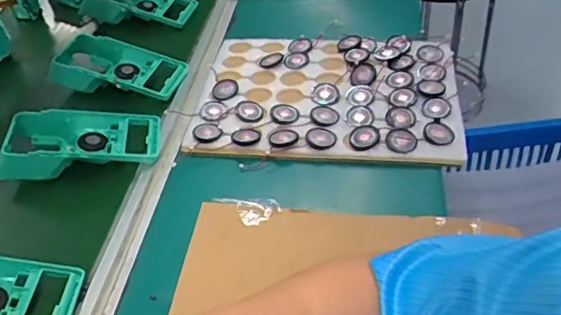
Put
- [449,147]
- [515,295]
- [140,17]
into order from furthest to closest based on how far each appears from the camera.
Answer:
[140,17]
[449,147]
[515,295]

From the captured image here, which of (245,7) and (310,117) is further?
(245,7)

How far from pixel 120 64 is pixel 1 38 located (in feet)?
0.77

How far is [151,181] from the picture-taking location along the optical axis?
61.9 centimetres

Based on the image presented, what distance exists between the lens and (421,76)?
2.323 ft

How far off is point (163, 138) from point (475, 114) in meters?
1.65

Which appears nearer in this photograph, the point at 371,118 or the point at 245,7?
the point at 371,118

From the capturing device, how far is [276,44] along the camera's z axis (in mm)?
817

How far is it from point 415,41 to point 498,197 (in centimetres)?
41.6

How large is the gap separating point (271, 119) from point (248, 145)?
0.05m

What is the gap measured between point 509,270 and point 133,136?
49.7cm

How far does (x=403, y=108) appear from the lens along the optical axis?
2.172 ft

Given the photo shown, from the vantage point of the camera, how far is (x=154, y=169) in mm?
635

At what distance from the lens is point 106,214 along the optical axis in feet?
2.18

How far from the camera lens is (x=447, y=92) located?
0.68 metres

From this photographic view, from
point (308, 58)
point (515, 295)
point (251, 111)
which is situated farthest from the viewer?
point (308, 58)

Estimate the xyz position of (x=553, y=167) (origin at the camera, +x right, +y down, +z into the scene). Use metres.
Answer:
(0.503, 0.019, 0.978)

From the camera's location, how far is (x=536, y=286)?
29.8cm

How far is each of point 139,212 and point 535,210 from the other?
2.710ft

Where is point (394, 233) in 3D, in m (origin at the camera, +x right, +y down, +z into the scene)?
(0.114, 0.076, 0.532)

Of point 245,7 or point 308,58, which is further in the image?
point 245,7

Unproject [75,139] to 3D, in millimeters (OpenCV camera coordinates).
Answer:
(-264, -23, 684)

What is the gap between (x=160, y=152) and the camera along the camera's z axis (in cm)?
66.0
